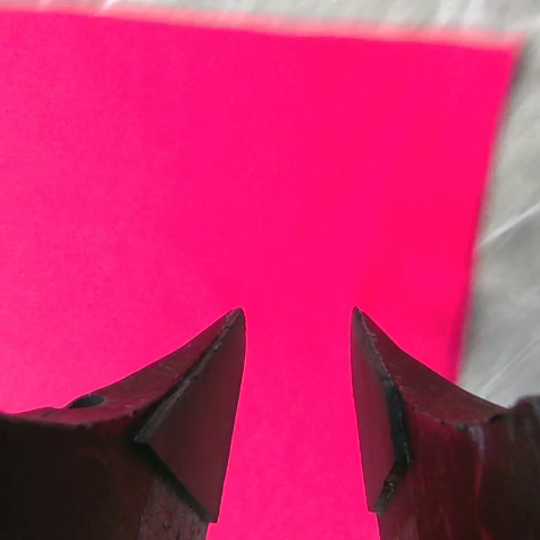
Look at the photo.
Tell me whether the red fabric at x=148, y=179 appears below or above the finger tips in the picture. Above.
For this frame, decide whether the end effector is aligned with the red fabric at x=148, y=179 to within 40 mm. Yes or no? No.
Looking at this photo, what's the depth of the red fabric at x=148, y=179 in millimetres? 239 mm.
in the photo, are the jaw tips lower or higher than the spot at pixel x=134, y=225 Lower.
